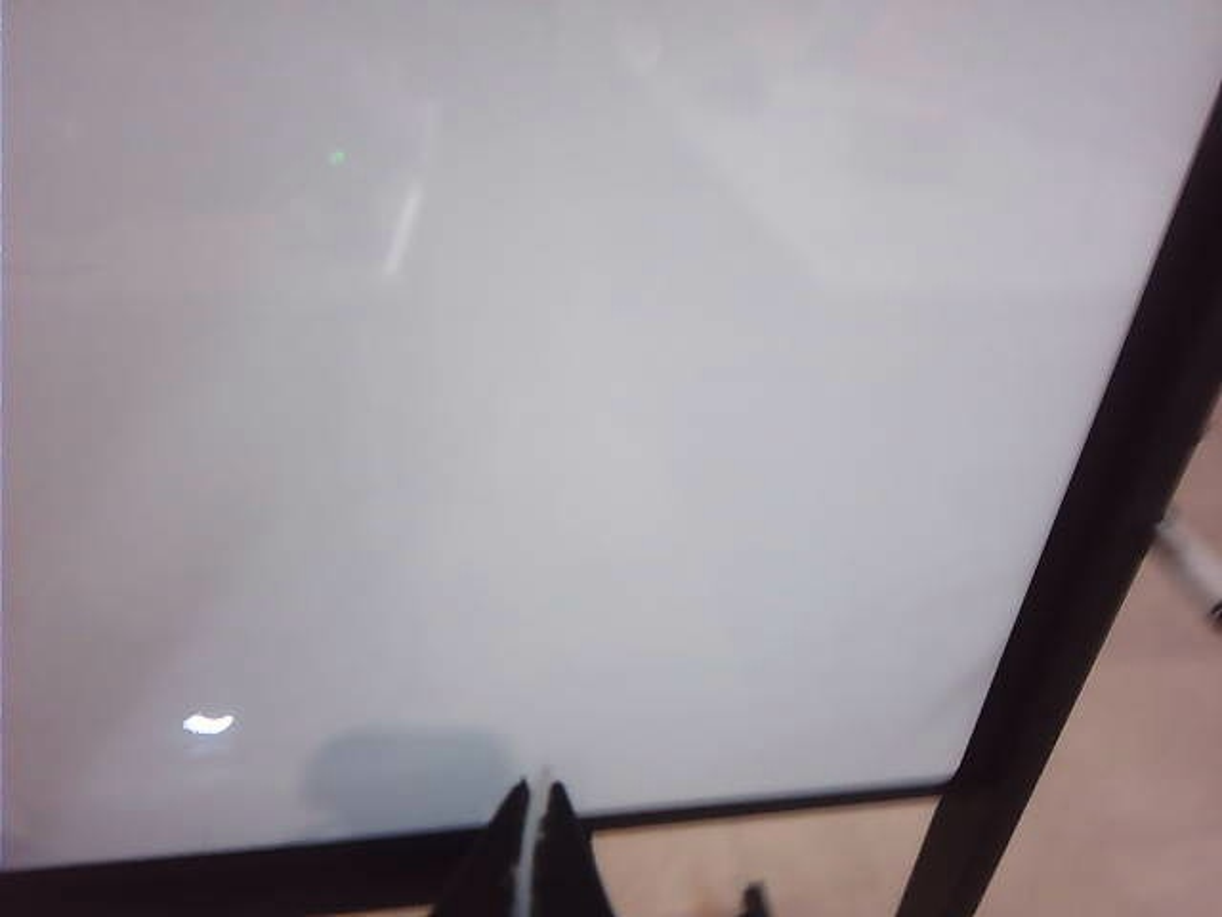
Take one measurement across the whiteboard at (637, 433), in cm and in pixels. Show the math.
Actual size ≈ 38.1 cm
Endpoints: (14, 433), (1083, 433)
Size in pixels = 1083 − 14 = 1069 px
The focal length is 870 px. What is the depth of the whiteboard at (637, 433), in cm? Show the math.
Distance from the camera = focal length × actual size / size in pixels = 870 × 38.1 / 1069 = 31.0 cm
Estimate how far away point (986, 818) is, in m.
0.47
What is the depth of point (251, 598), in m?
0.33
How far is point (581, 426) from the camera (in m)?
0.31
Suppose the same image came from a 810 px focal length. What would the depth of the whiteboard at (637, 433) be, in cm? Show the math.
Distance from the camera = focal length × actual size / size in pixels = 810 × 38.1 / 1069 = 28.9 cm
